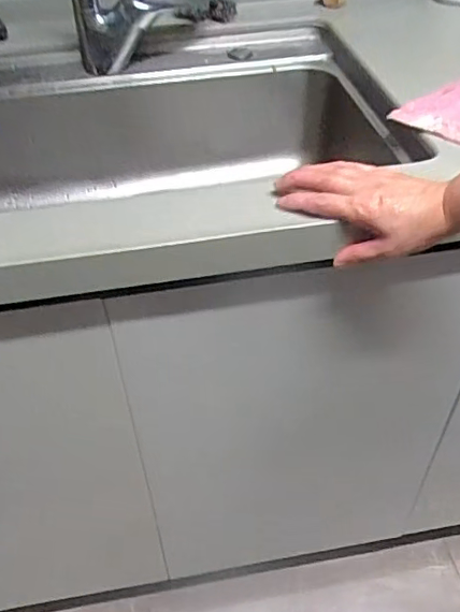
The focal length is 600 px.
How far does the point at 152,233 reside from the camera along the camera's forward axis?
1.705 ft

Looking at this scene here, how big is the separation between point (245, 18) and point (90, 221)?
0.541 meters

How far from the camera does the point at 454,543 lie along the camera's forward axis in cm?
113.8

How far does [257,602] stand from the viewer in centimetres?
107.0

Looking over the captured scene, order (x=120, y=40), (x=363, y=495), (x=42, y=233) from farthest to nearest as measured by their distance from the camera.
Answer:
1. (x=363, y=495)
2. (x=120, y=40)
3. (x=42, y=233)

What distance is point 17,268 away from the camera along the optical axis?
19.73 inches

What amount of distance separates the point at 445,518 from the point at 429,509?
53mm

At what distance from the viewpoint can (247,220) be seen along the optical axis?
0.536 metres

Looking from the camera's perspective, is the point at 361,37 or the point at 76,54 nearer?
the point at 76,54

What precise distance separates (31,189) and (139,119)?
0.192 metres

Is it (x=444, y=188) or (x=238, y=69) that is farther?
(x=238, y=69)

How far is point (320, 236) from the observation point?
54.3 centimetres

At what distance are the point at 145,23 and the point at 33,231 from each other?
419mm

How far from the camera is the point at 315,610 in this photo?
1.067m

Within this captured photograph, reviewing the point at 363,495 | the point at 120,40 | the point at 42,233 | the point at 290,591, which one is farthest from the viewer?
the point at 290,591

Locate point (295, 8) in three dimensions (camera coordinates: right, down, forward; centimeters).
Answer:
(9.8, -44.8, 93.4)

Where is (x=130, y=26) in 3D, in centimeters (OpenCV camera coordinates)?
(-13.1, -36.5, 80.6)

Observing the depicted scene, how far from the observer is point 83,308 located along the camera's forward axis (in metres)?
0.566

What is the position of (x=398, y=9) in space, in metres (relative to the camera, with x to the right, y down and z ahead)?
(0.252, -0.444, 0.930)

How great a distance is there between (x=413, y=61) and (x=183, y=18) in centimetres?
39.8

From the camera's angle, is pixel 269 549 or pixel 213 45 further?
pixel 269 549

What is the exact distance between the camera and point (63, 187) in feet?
2.981
